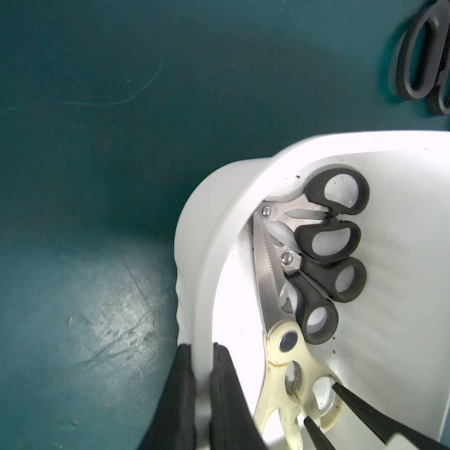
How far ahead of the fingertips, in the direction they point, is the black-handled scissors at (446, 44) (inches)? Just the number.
6.4
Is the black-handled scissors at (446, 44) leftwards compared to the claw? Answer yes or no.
no
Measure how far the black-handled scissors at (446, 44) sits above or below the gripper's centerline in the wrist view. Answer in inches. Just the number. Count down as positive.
-4.4
